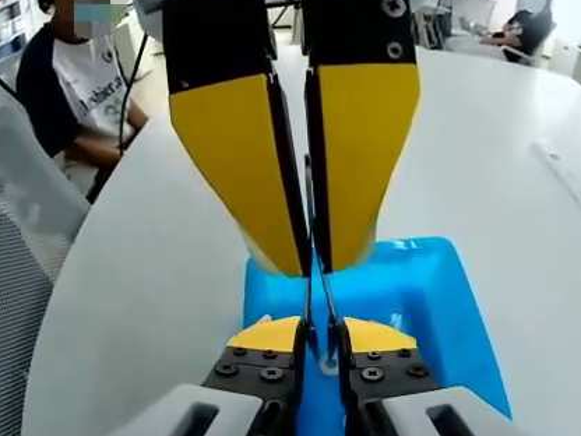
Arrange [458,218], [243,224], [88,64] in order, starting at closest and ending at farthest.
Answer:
[243,224]
[458,218]
[88,64]

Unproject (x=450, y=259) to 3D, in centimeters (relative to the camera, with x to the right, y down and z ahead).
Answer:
(9.3, 2.6, 15.4)

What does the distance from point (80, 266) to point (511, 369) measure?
361 millimetres

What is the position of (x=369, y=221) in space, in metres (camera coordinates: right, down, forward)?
(0.017, 0.001, 0.062)

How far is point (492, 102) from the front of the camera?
0.40m

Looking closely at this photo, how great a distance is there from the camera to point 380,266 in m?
0.17

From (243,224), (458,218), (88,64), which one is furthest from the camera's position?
(88,64)

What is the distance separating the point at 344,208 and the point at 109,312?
0.22 meters

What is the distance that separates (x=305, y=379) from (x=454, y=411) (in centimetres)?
12.7

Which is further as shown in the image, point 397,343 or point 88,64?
point 88,64

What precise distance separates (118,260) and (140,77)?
3.34 meters

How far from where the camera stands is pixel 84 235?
0.25m

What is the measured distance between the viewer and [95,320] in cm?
19.0

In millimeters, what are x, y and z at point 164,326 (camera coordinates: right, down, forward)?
(-92, 79, 190)

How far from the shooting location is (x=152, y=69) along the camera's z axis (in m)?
2.95

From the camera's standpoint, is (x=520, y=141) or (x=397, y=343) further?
(x=520, y=141)

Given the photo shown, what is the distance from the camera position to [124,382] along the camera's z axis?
159mm

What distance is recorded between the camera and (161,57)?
328.1 centimetres

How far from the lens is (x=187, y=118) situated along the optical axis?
0.05 m

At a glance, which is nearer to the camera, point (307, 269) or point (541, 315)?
point (307, 269)

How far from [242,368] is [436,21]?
8.602ft

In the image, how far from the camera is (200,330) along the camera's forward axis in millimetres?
189

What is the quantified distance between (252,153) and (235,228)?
0.656 feet
